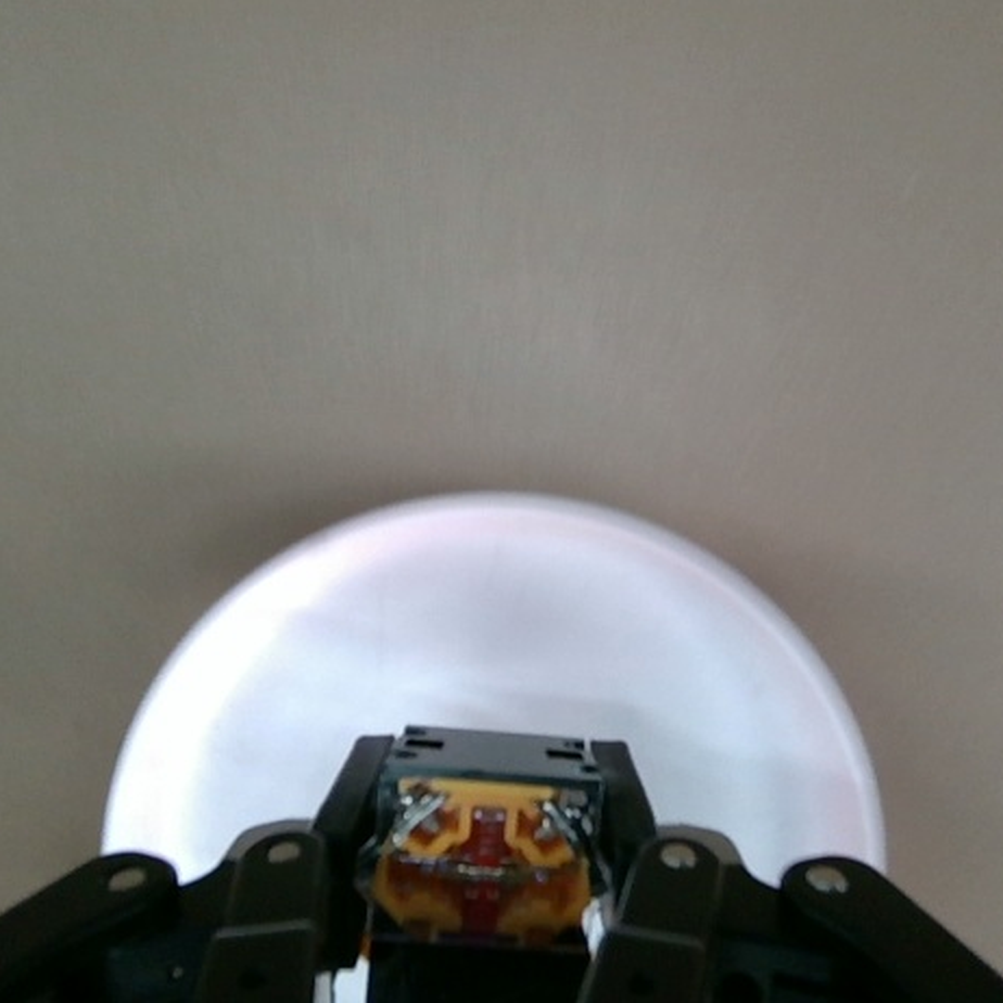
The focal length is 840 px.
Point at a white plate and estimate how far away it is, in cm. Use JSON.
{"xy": [485, 611], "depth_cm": 21.0}
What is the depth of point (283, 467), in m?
0.213
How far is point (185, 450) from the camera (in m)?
0.213
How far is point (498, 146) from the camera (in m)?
0.208
